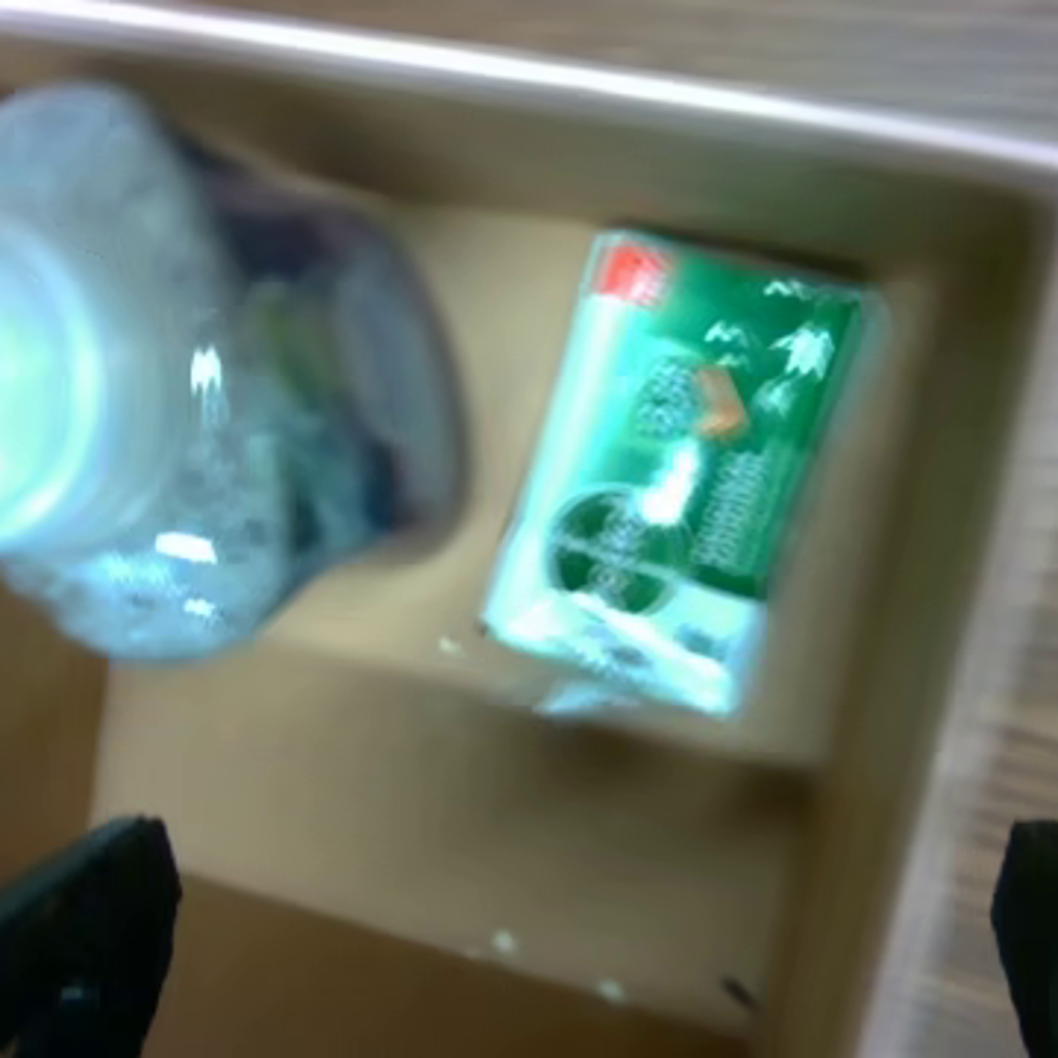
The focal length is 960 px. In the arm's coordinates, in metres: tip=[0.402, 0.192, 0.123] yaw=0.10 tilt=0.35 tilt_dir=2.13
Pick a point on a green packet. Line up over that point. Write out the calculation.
Green packet: pixel (718, 339)
Where the gripper would land: (653, 643)
Offset right in the picture ≈ 0.011 m
Offset up in the picture ≈ 0.060 m
Picture right, in the arm's axes = (cos(yaw), sin(yaw)) = (cos(0.10), sin(0.10)) = (0.995, 0.100)
Picture up, in the arm's axes = (-sin(yaw), cos(yaw)) = (-0.100, 0.995)
Move = offset right × picture right + offset up × picture up = 0.011 × (0.995, 0.100) + 0.060 × (-0.100, 0.995) = (0.005, 0.061) m
Goal = tip + move = (0.402, 0.192) + (0.005, 0.061) = (0.407, 0.253) m
Distance to move = √(0.005² + 0.061²) = 0.061 m
Lined up before the move (within 0.02 m)? 0.061 ≥ 0.02, so no
